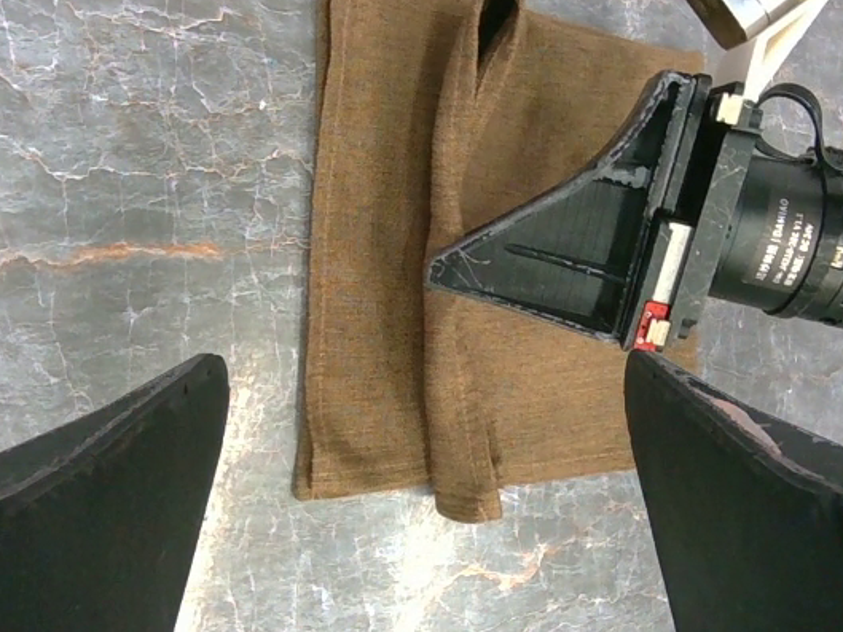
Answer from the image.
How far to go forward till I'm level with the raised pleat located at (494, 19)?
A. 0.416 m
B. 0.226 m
B. 0.226 m
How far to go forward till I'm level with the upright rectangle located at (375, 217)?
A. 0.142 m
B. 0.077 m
A. 0.142 m
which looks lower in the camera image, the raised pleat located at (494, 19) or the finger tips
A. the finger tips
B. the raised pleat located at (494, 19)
A. the finger tips
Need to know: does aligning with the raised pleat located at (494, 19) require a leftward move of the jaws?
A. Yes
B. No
B. No
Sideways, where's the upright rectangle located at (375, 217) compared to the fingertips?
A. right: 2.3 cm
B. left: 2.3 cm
B. left: 2.3 cm
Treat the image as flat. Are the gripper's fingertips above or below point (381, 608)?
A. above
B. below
A. above
